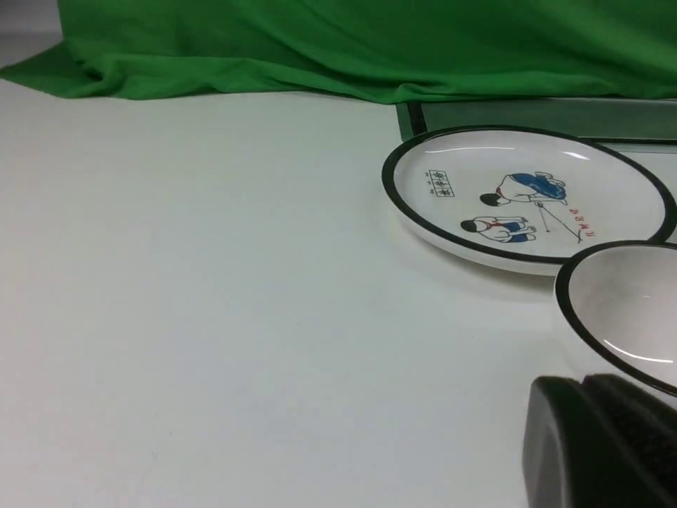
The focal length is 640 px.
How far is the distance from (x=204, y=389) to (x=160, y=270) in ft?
0.338

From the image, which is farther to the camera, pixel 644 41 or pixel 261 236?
pixel 644 41

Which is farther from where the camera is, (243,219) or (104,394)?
(243,219)

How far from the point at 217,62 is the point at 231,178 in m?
0.181

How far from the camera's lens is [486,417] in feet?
0.962

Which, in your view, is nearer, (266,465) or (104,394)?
(266,465)

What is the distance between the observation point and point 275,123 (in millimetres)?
562

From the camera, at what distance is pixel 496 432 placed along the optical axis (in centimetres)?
28.6

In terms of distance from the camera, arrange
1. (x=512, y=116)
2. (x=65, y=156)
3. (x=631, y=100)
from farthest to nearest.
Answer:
(x=631, y=100), (x=512, y=116), (x=65, y=156)

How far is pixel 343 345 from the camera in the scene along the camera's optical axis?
0.330m

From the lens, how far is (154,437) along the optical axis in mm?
278

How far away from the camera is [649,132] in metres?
0.559

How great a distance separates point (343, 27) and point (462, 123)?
146 millimetres

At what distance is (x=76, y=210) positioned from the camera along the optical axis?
432 mm

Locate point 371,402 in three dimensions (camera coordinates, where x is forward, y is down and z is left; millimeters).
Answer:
(298, 70, -15)

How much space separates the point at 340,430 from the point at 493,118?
37.9cm

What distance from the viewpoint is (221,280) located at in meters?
0.373

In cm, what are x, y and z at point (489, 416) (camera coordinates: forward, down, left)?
(29.3, 7.5, -7.0)

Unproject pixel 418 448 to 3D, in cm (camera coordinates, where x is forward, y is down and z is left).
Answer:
(27.7, 8.5, -3.5)

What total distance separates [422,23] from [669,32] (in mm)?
233

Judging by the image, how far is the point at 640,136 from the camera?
1.814 ft

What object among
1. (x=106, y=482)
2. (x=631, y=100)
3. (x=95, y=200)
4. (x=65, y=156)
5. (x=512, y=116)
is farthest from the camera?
(x=631, y=100)

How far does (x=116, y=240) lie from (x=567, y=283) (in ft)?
0.885
